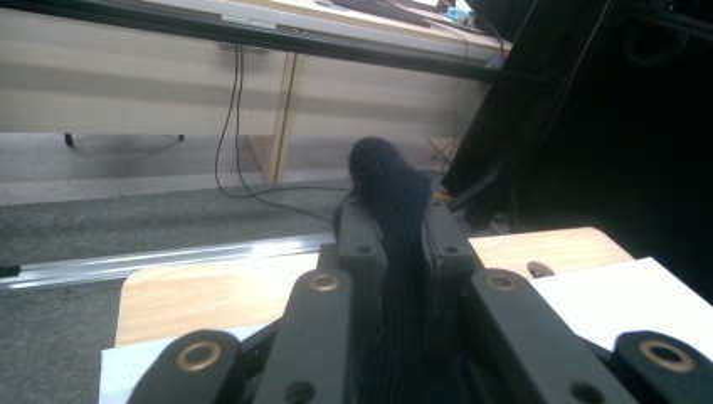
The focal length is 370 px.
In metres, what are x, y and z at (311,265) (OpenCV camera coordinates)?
(-0.055, 0.076, 0.441)

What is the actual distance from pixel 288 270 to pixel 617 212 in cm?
130.2

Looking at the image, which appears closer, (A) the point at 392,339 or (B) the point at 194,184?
(A) the point at 392,339

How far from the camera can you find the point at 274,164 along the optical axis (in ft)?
5.155

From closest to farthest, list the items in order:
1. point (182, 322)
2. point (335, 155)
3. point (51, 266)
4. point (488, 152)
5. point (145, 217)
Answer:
point (182, 322) < point (51, 266) < point (145, 217) < point (488, 152) < point (335, 155)

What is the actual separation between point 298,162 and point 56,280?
1.056 m

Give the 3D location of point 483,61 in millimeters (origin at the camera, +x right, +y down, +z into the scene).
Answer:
(579, -644, 1669)

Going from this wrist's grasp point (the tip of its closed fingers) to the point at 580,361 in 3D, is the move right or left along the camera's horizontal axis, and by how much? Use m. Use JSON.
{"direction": "right", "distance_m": 0.023}

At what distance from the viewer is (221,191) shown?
58.53 inches

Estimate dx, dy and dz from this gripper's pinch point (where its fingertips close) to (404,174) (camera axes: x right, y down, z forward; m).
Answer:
(0.006, -0.016, 0.005)

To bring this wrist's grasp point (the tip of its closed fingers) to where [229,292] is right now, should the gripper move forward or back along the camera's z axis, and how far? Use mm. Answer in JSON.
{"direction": "forward", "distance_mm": 268}

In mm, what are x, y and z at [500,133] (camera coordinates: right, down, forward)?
(593, -282, 1511)

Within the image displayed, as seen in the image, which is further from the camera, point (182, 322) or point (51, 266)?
point (51, 266)

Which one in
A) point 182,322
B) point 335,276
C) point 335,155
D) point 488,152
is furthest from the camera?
point 335,155

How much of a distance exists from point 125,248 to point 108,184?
1.141 ft

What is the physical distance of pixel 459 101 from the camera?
5.881 feet

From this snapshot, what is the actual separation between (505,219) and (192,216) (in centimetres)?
133.9

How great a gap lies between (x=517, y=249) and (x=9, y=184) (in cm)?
157.8

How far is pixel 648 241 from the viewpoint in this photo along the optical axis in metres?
1.196

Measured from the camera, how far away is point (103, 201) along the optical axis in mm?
1277

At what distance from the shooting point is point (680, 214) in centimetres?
111.7

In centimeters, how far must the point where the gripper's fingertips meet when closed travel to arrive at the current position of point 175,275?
34.1

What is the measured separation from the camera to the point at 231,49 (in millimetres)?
1184

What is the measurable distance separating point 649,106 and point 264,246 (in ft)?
4.453

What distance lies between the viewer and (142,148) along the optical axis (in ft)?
5.124

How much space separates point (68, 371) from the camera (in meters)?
0.844
